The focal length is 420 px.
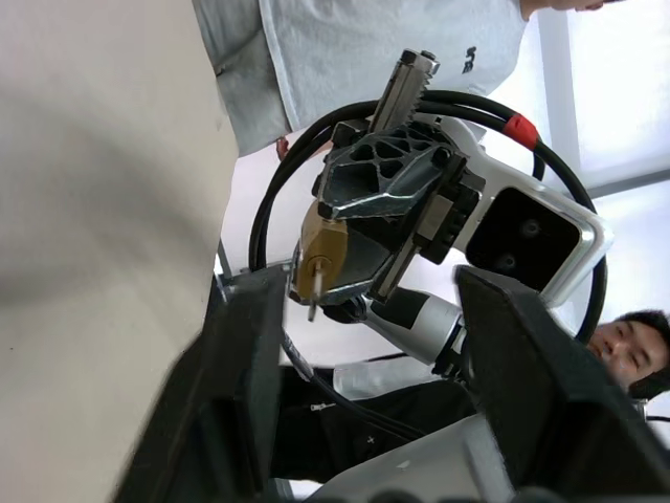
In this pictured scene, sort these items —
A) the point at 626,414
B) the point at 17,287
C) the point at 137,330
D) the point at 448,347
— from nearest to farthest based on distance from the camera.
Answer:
the point at 626,414
the point at 17,287
the point at 137,330
the point at 448,347

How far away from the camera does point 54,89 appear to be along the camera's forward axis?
0.20 metres

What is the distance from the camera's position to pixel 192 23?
655 millimetres

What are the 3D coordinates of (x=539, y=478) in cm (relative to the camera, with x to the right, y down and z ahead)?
(3.5, 3.9, 6.9)

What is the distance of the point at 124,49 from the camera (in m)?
0.29

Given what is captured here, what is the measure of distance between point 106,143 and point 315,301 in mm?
198

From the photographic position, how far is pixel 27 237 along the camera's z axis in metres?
0.16

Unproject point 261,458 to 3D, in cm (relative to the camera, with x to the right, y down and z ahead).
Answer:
(-1.3, 3.5, 6.9)

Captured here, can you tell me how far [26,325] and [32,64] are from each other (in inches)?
4.83

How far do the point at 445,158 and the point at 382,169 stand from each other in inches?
1.81

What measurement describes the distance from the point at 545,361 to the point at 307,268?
58 mm

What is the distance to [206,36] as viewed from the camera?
0.70 m

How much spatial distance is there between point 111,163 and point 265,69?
1.818 feet

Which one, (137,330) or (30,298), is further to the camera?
(137,330)

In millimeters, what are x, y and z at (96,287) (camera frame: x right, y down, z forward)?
(-114, 18, 195)

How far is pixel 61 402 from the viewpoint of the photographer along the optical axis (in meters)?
0.15

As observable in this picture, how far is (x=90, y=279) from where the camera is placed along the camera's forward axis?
19.2 cm

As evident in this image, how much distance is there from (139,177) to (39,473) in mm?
186

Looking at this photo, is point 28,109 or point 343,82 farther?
point 343,82

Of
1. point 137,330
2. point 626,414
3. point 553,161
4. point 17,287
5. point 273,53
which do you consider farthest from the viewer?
point 273,53

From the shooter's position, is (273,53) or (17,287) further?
(273,53)

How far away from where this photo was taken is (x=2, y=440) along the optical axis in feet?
0.41

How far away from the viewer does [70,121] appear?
209mm
